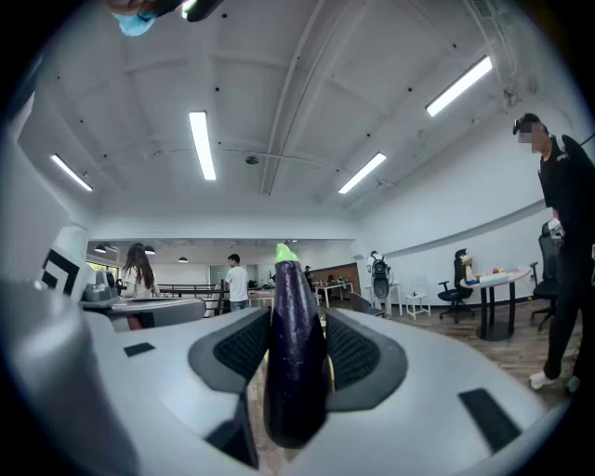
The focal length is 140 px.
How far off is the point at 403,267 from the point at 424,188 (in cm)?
209.0

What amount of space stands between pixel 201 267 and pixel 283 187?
19.209ft

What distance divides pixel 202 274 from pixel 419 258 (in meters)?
8.62

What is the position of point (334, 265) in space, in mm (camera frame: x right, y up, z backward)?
(1599, -1217, -6272)

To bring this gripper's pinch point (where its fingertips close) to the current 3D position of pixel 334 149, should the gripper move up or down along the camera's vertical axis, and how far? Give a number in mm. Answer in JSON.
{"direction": "up", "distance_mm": 1988}

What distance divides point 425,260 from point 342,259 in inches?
130.48

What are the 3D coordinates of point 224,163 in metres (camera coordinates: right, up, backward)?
(-1.718, 1.743, -2.767)

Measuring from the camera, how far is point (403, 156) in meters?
2.60

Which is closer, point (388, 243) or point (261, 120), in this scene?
point (261, 120)

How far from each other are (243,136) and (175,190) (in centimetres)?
255.4

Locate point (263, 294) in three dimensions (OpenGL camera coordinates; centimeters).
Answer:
(-107.6, -166.2, -398.2)

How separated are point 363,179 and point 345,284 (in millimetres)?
3683

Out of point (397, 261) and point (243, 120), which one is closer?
point (243, 120)

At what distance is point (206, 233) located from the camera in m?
3.08

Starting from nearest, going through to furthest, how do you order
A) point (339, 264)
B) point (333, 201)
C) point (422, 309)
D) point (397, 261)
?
point (422, 309) → point (397, 261) → point (333, 201) → point (339, 264)

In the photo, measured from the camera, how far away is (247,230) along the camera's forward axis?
11.384ft

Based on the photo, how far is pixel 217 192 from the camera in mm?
3418

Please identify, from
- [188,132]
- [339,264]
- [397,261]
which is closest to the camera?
[188,132]

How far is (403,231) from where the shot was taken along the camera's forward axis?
10.415 ft

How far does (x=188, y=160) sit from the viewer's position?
2.42 metres

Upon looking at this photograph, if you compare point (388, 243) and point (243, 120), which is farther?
point (388, 243)

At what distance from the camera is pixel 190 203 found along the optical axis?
3.10 m

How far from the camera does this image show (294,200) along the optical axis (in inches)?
165.88

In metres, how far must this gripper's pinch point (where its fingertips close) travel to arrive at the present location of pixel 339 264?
6.19

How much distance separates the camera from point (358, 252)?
4.57 m

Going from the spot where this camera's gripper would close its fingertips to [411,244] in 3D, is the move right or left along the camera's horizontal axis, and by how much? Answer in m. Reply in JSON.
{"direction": "right", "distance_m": 2.835}

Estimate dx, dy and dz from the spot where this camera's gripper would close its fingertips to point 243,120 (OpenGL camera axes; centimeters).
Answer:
(-96.8, 211.1, -179.9)
